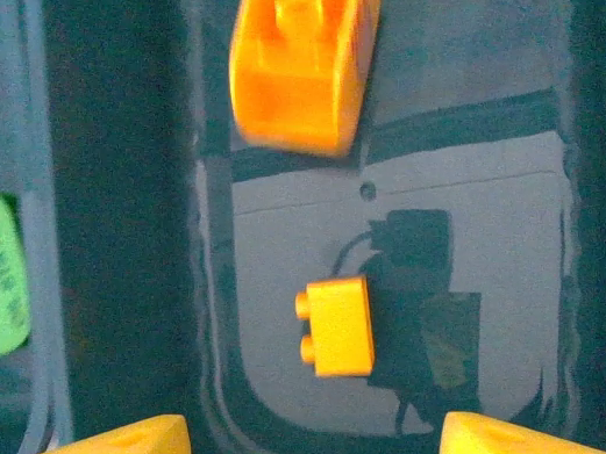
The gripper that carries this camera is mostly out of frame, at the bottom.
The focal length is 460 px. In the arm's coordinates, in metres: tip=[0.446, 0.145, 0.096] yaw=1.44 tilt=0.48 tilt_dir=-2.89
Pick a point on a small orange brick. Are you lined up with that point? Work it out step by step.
Small orange brick: pixel (339, 325)
Spot straight below the gripper: (348, 367)
Gap right in the image: about -0.003 m
Gap up in the image: about 0.014 m
Image right, in the arm's axes = (cos(yaw), sin(yaw)) = (cos(1.44), sin(1.44)) = (0.130, 0.991)
Image up, in the arm's axes = (-sin(yaw), cos(yaw)) = (-0.991, 0.130)
Move = gap right * image right + gap up * image up = -0.003 * (0.130, 0.991) + 0.014 * (-0.991, 0.130) = (-0.014, -0.001) m
New position = tip + move = (0.446, 0.145) + (-0.014, -0.001) = (0.432, 0.144) m
Distance to move = sqrt((-0.014)^2 + (-0.001)^2) = 0.014 m
Lined up (within 0.02 m)? 0.014 < 0.02, so yes
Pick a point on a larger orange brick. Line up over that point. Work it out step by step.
Larger orange brick: pixel (294, 60)
Spot straight below the gripper: (348, 367)
Gap right in the image: about -0.011 m
Gap up in the image: about 0.093 m
Image right, in the arm's axes = (cos(yaw), sin(yaw)) = (cos(1.44), sin(1.44)) = (0.130, 0.991)
Image up, in the arm's axes = (-sin(yaw), cos(yaw)) = (-0.991, 0.130)
Move = gap right * image right + gap up * image up = -0.011 * (0.130, 0.991) + 0.093 * (-0.991, 0.130) = (-0.094, 0.001) m
New position = tip + move = (0.446, 0.145) + (-0.094, 0.001) = (0.352, 0.146) m
Distance to move = sqrt((-0.094)^2 + 0.001^2) = 0.094 m
Lined up already (within 0.02 m)? 0.094 >= 0.02, so no
